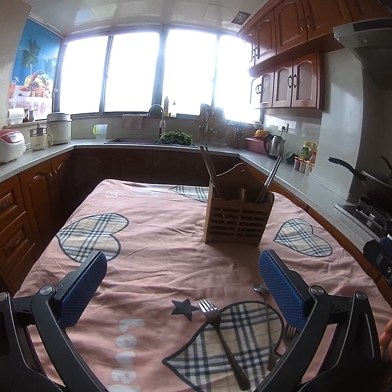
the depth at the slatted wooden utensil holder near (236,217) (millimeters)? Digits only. 413
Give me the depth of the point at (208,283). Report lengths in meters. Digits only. 0.313
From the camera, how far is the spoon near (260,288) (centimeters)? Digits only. 30.4
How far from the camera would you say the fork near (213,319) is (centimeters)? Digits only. 23.8
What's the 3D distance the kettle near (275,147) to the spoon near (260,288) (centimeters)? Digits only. 152.2
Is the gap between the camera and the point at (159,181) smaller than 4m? Yes
